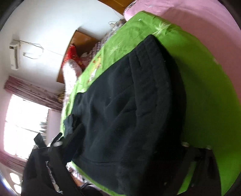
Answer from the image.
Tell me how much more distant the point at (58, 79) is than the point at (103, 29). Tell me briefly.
0.80 meters more distance.
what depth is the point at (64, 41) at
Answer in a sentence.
I'd estimate 1.25 meters.
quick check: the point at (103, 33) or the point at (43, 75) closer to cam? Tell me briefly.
The point at (103, 33), by the look of it.
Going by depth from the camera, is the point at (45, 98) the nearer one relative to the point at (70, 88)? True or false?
False.
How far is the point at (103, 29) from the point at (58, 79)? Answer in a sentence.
It's about 1.70 meters.
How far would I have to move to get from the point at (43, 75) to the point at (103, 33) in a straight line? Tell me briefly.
Around 1.92 meters, point to point.
